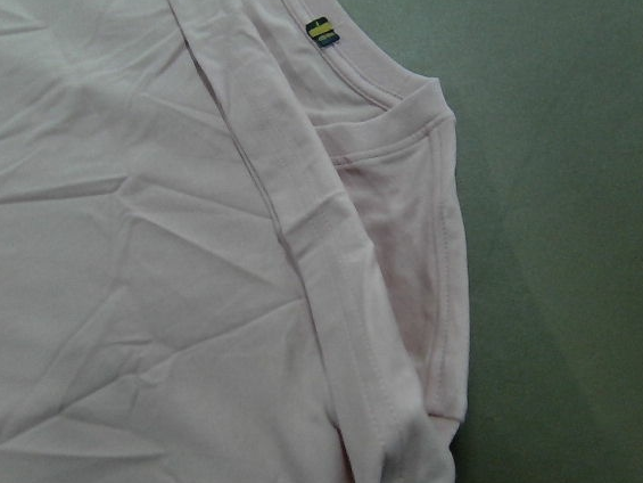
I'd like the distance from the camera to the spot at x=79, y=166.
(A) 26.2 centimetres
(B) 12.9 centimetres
(A)
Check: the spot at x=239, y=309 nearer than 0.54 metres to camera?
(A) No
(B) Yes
(B)
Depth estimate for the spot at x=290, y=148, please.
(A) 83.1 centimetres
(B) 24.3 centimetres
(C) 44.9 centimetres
(B)
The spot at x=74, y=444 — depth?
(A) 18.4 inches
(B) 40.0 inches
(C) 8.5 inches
(C)
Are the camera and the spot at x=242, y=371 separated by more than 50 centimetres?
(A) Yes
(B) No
(B)
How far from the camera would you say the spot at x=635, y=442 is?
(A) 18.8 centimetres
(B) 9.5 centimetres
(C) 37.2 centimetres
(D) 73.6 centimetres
(A)
